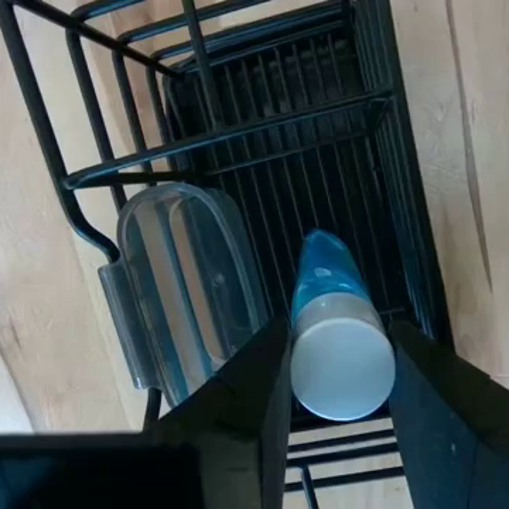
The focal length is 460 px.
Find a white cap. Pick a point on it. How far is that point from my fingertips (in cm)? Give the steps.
Where the fingertips would meet: at (337, 338), depth ≈ 11.0 cm
White cap: at (342, 355), depth ≈ 9.0 cm
Ahead = object depth - fingertip depth = 9.0 - 11.0 = -2.0 cm
Right of the fingertips ≈ -0.1 cm
Down from the fingertips ≈ 0.0 cm
Distance = √(ahead² + right² + down²) = √((-2.0)² + (-0.1)² + 0.0²) = 2.0 cm
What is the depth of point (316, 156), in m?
0.212
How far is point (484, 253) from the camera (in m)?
0.217
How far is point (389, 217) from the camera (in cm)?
21.0
